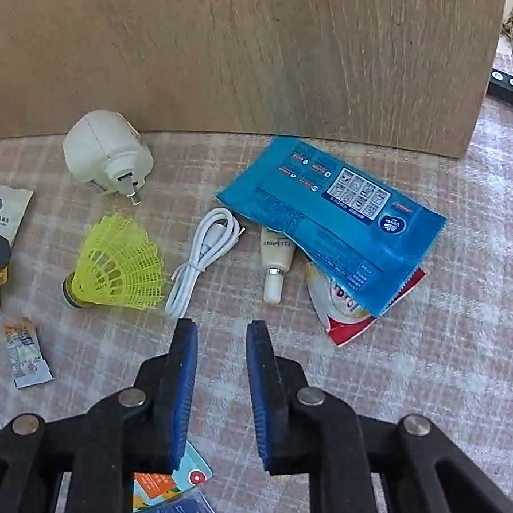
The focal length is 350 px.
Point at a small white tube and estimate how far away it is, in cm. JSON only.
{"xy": [275, 266], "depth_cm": 20.4}
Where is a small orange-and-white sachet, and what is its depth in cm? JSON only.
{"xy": [25, 355], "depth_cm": 26.0}
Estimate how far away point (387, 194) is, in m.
0.187
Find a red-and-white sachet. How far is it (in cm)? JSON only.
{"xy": [349, 312], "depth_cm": 18.9}
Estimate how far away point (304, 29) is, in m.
0.151
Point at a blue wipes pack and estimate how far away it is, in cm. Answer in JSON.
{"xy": [329, 209], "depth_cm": 19.8}
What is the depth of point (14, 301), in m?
0.290
